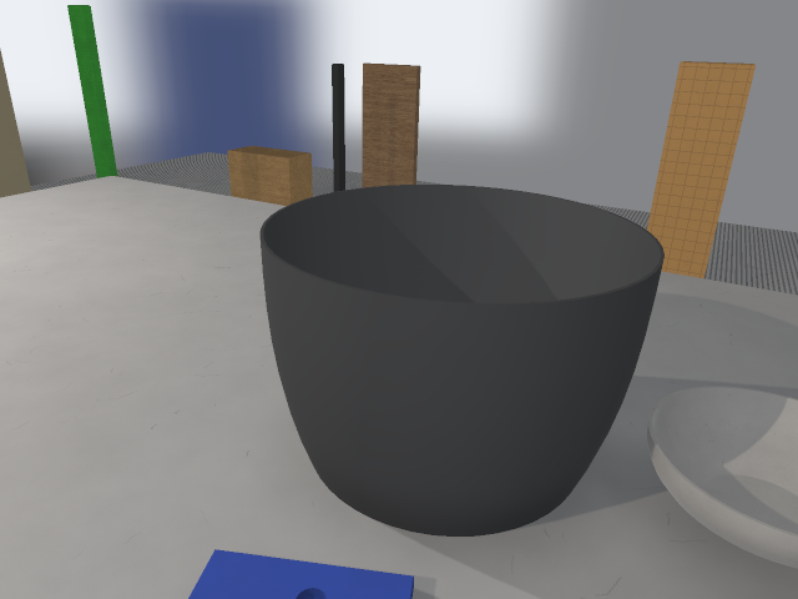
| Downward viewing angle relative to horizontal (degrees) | 23 |
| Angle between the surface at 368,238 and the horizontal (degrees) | 87 |
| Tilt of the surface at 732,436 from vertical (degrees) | 49 |
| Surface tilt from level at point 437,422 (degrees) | 85 |
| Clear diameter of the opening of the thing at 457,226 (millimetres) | 222 |
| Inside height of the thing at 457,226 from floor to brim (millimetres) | 145 |
